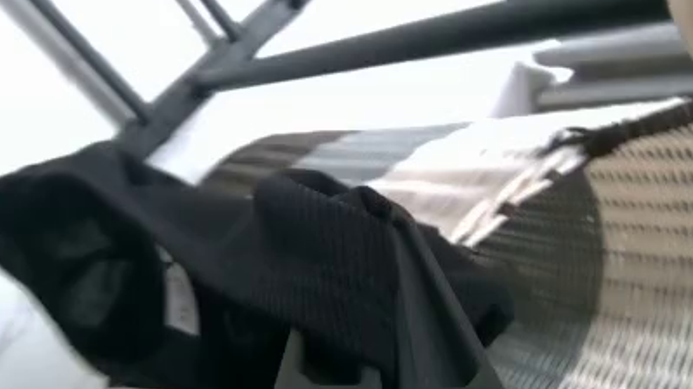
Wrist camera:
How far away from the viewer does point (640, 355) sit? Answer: It's about 558 millimetres away.
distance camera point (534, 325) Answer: Estimated at 628 millimetres.
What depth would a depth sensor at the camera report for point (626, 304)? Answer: Looks like 586 millimetres.
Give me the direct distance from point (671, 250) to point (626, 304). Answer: I get 74 millimetres.
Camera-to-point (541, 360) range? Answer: 598 millimetres or so.
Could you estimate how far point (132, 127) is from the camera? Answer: Roughly 545 millimetres.
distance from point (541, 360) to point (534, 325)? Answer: That's roughly 43 millimetres.
